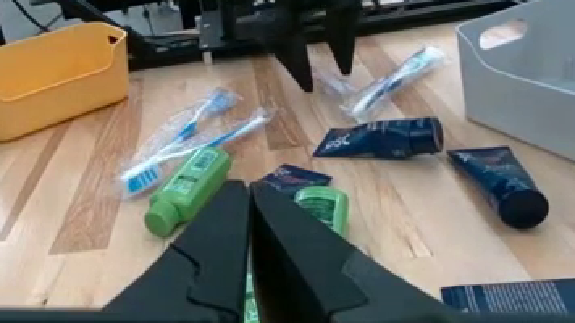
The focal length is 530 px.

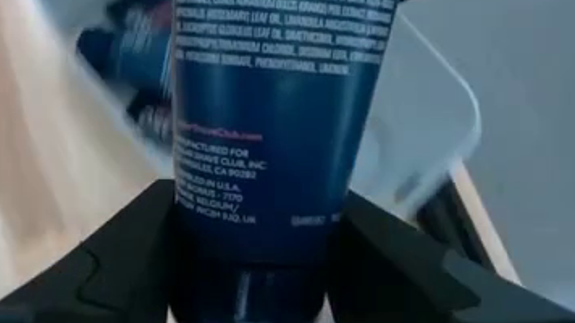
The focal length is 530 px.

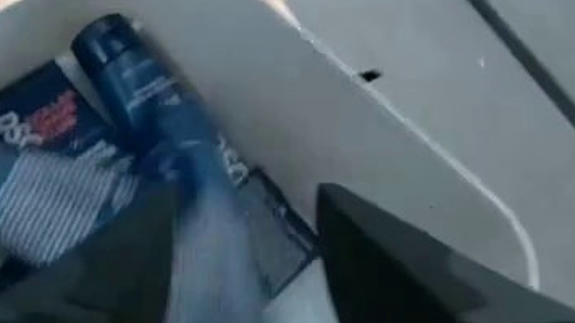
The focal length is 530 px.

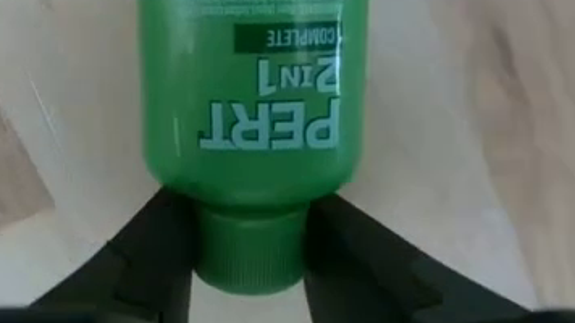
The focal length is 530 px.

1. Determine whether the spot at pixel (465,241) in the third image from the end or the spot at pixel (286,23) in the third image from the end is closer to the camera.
It looks like the spot at pixel (286,23) in the third image from the end is nearer.
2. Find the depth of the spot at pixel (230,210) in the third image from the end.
Roughly 0.083 m from the viewpoint.
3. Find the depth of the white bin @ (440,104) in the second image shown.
Looks like 0.280 m.
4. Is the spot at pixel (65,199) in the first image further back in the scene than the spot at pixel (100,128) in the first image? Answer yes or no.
No
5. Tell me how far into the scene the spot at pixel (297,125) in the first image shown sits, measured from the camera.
It's roughly 0.530 m from the lens.
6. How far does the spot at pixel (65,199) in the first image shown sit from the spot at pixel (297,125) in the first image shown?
Approximately 0.235 m.
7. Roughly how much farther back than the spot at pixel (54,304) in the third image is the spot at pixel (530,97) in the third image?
Estimated 1.431 m.
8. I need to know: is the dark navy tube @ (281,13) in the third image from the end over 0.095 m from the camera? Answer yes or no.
No
